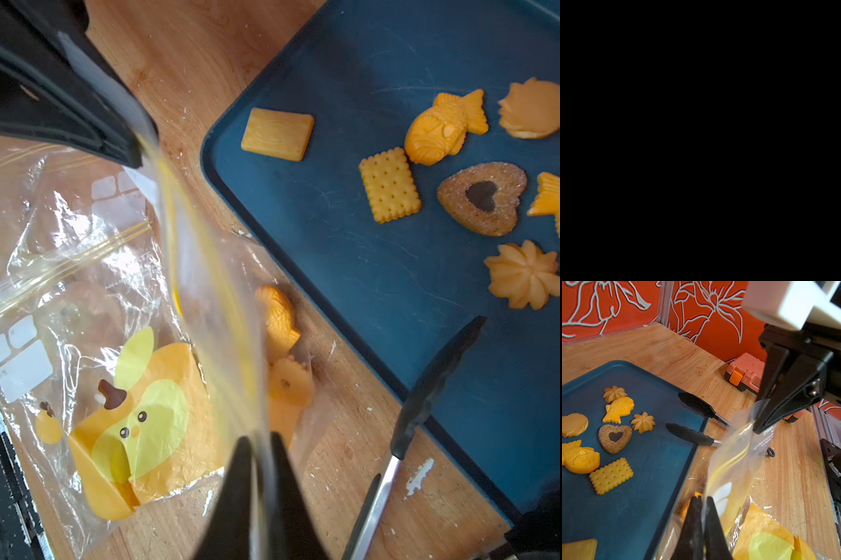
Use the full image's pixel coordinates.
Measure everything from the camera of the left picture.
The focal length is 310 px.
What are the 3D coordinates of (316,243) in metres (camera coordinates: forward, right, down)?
(0.253, 0.028, -0.028)

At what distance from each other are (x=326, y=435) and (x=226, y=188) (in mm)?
203

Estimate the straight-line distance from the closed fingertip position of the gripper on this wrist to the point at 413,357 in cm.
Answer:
17.0

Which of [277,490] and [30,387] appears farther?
[30,387]

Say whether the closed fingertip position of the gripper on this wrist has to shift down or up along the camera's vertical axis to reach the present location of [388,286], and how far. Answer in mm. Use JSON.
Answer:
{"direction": "up", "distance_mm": 44}

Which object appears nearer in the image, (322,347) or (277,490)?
(277,490)

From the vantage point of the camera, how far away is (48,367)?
251 mm

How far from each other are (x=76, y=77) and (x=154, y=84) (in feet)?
0.844

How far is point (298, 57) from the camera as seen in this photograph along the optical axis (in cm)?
27.4

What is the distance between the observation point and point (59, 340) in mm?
254

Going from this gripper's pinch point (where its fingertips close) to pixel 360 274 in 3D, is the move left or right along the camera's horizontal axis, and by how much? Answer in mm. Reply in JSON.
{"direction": "right", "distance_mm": 66}

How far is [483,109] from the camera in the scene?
0.791 ft

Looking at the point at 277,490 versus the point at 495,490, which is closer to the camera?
the point at 277,490

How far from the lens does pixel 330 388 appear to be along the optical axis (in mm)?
243

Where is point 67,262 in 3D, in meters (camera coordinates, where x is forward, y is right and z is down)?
(0.273, -0.194, -0.015)

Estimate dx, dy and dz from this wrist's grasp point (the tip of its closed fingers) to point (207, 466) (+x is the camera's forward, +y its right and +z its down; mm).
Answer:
(150, -52, 87)

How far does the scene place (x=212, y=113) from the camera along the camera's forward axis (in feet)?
0.947

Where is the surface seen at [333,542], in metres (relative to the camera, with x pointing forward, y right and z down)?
(0.231, 0.038, 0.174)

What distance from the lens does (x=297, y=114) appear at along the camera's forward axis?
259 mm

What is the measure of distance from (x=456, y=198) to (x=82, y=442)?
328mm

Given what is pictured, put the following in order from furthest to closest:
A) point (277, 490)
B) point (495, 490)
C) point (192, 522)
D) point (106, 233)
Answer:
point (106, 233), point (192, 522), point (495, 490), point (277, 490)

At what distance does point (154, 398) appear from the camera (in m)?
0.254

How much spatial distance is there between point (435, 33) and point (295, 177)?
0.152 metres

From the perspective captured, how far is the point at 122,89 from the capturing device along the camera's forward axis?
9.4cm

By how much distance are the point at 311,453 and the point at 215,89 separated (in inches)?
12.05

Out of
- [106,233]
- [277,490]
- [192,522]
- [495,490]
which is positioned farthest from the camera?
[106,233]

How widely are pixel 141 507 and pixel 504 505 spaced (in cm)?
26.5
